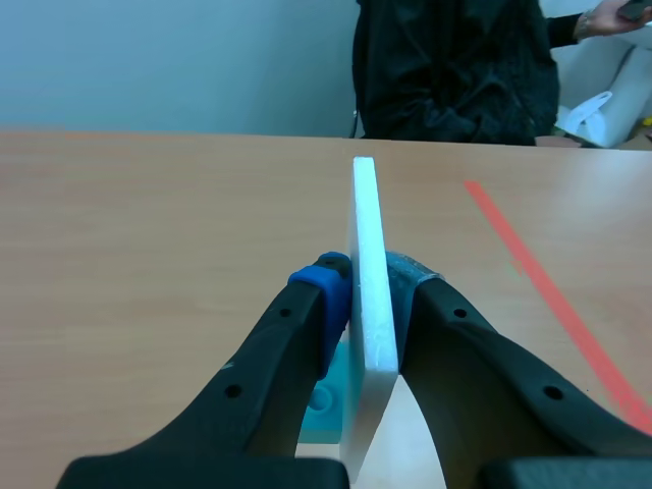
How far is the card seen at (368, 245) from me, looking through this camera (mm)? ~104 mm
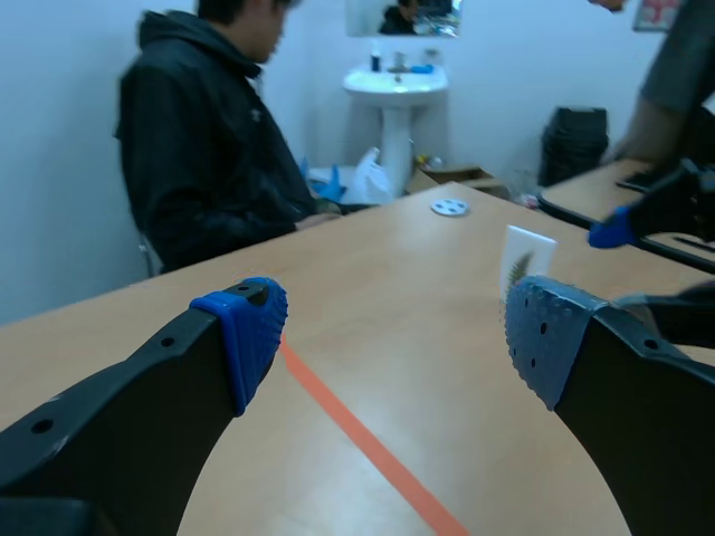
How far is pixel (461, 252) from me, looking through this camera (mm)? ~666 mm
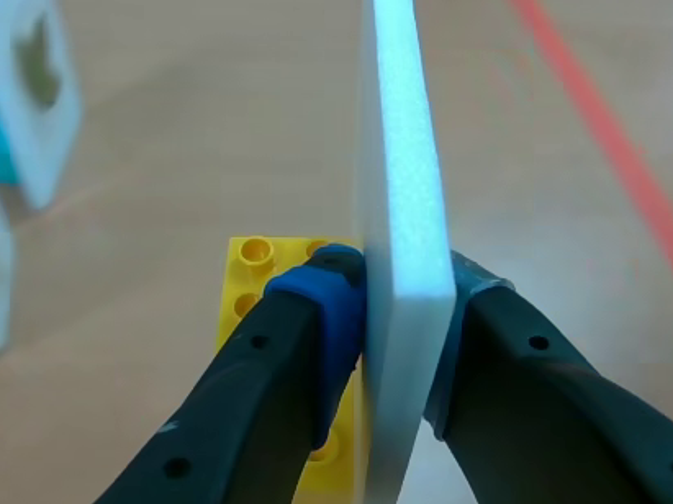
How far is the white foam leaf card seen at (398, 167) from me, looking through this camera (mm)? ~86 mm
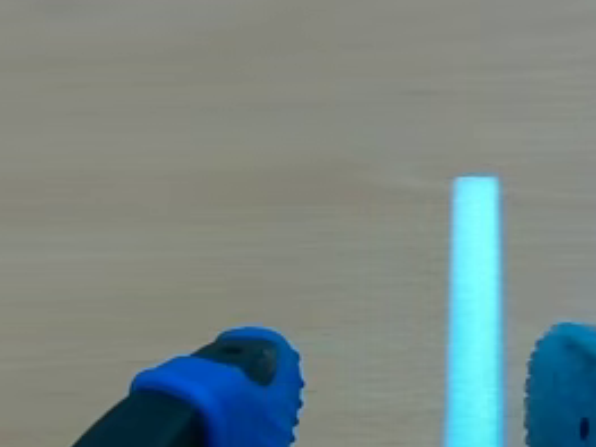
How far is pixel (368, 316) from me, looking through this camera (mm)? ~210 mm
